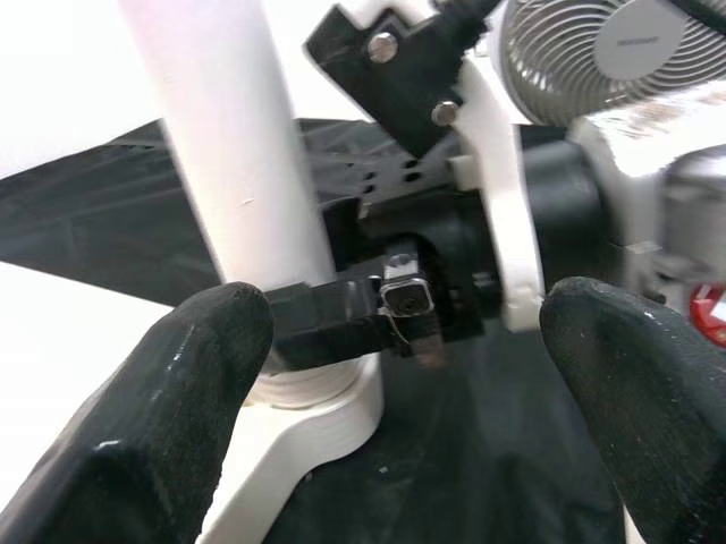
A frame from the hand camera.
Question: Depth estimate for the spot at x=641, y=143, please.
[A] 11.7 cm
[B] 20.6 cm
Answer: A

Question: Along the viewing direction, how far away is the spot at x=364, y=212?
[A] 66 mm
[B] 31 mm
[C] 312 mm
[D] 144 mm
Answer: D

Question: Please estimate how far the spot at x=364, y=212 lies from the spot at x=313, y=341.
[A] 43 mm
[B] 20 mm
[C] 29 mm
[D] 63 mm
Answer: A

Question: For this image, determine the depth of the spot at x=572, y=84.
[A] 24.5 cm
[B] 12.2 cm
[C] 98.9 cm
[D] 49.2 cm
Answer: D

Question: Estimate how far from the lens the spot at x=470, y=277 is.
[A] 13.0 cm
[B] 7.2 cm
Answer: A

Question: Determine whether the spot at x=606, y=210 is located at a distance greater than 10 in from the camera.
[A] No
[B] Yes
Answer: A

